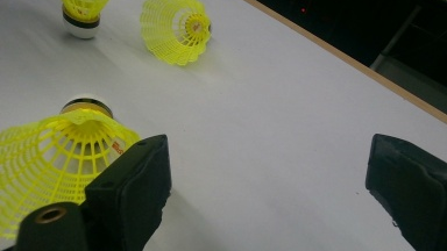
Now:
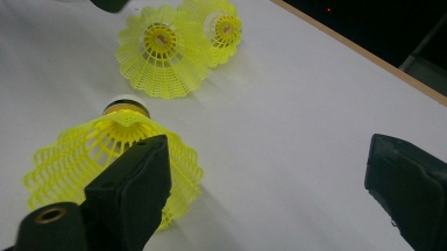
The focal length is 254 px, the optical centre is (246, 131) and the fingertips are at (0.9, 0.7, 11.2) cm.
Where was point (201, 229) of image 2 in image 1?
[173, 230]
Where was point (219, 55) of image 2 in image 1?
[189, 53]
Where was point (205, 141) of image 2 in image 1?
[173, 140]
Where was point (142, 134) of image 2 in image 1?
[105, 134]
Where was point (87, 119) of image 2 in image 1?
[38, 118]
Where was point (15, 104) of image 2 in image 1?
out of view
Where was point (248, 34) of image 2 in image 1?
[220, 32]
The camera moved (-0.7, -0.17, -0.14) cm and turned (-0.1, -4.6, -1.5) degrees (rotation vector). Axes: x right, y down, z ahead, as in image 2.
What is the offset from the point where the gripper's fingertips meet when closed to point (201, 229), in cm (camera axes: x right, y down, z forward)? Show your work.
Match in image 1: (173, 230)
Lens distortion: small
Corrected for the turn = (173, 230) rotated by (0.1, 4.6, 1.5) degrees = (192, 226)
Parallax in x = 192 - 201 = -9 px, too small to triangulate
Estimated depth ≈ 13.4 cm
Right of the camera = (x - centre x) * depth / focal length = (201 - 246) * 13.4 / 254 = -2.4 cm
Down from the camera = (y - centre y) * depth / focal length = (229 - 131) * 13.4 / 254 = 5.2 cm
Offset = (right, down, depth) - fingertips = (-2.4, 5.2, 13.4) - (0.9, 0.7, 11.2) = (-3.3, 4.5, 2.2) cm
Between the fingers? no
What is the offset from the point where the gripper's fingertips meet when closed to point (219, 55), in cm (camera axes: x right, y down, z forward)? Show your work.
Match in image 1: (189, 53)
Lens distortion: small
Corrected for the turn = (189, 53) rotated by (0.1, 4.6, 1.5) degrees = (212, 52)
Parallax in x = 212 - 219 = -7 px, too small to triangulate
Estimated depth ≈ 24.7 cm
Right of the camera = (x - centre x) * depth / focal length = (219 - 246) * 24.7 / 254 = -2.6 cm
Down from the camera = (y - centre y) * depth / focal length = (55 - 131) * 24.7 / 254 = -7.4 cm
Offset = (right, down, depth) - fingertips = (-2.6, -7.4, 24.7) - (0.9, 0.7, 11.2) = (-3.5, -8.1, 13.5) cm
Between the fingers? no
